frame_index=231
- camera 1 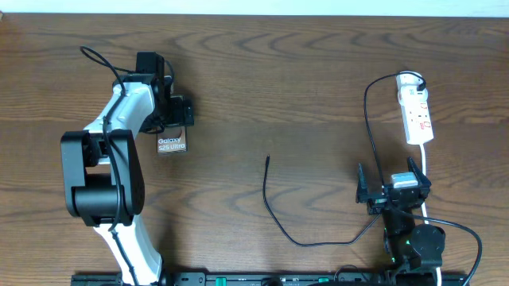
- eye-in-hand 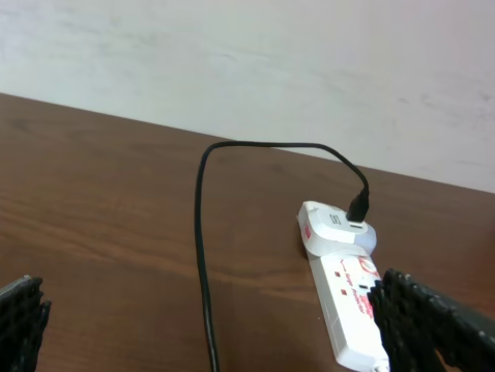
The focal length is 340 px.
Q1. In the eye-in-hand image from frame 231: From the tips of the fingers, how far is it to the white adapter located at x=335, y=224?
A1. 281 mm

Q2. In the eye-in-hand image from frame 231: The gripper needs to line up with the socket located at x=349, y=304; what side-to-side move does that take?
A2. 130 mm to the right

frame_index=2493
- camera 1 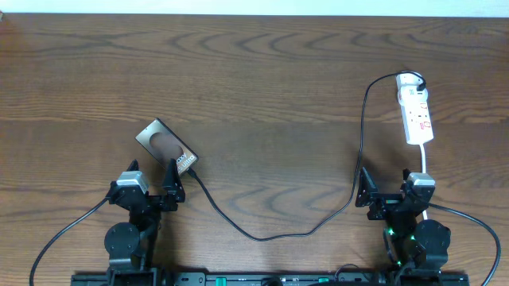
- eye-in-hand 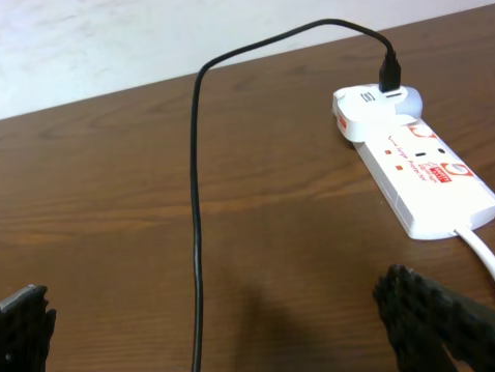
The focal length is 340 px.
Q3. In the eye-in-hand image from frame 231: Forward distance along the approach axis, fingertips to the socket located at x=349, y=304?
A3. 153 mm

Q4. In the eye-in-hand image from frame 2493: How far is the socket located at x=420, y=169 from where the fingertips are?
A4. 257 mm

